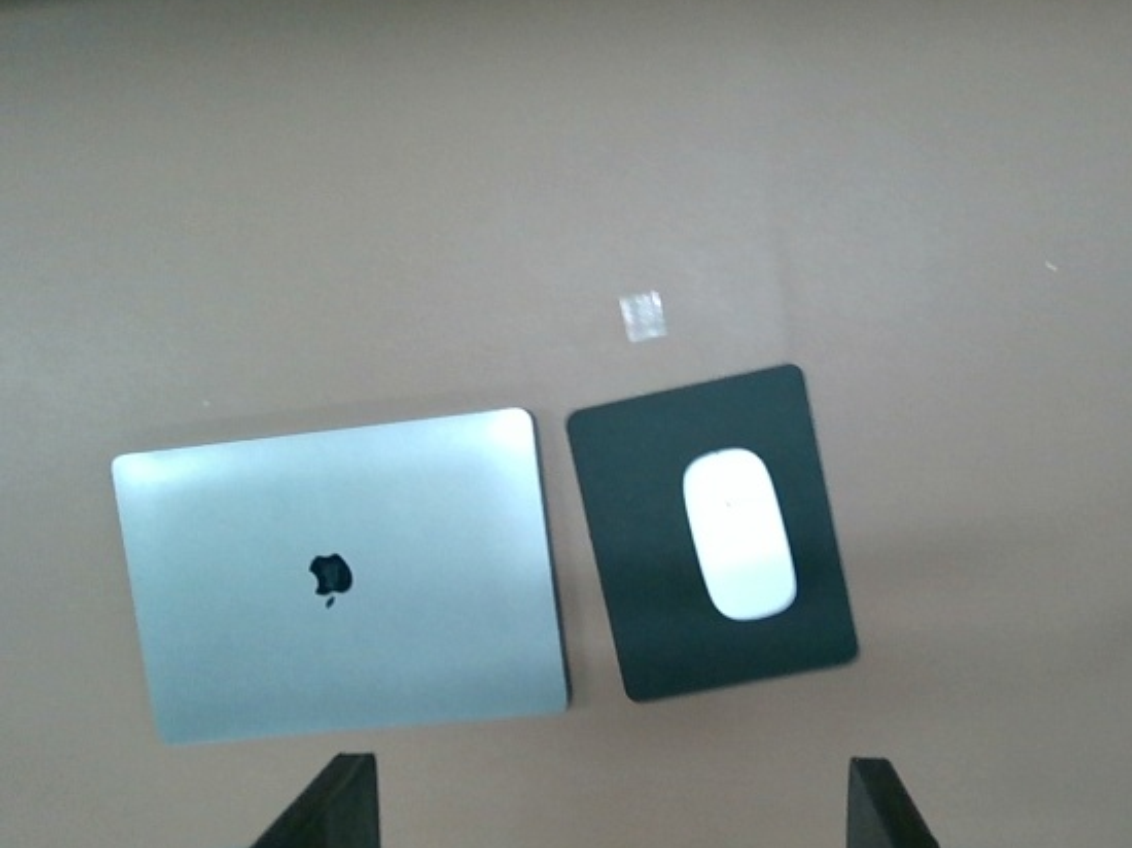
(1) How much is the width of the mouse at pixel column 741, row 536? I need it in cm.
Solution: Somewhere near 6.2 cm.
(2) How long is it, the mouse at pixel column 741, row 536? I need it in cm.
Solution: My estimate is 11.8 cm.
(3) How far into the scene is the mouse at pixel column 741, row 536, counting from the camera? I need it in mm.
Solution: Roughly 538 mm from the viewpoint.
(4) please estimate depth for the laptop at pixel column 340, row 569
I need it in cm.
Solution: The depth is 55.1 cm.
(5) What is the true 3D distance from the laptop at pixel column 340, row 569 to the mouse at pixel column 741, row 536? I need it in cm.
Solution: roughly 27.8 cm
